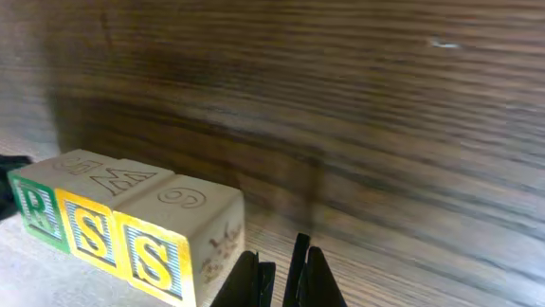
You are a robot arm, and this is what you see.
Find the difference in distance from the camera, pixel <100, 166> versus pixel <460, 217>. Use mm. Leave out the unit.
41
what is the distance from camera to pixel <153, 131> minus the distance to pixel <151, 252>
Use mm. Leave out the unit.
26
In this picture, how far from the camera is pixel <262, 306> in mm? Leave out the unit.
83
Under 200 mm from the camera, pixel <206, 242>?
Yes
What's the distance from my viewpoint to pixel <520, 151> in mm? Leave out the unit.
71
How far apart, point to point, are pixel <460, 217> and pixel <151, 252> in mm? Leave out the unit.
87
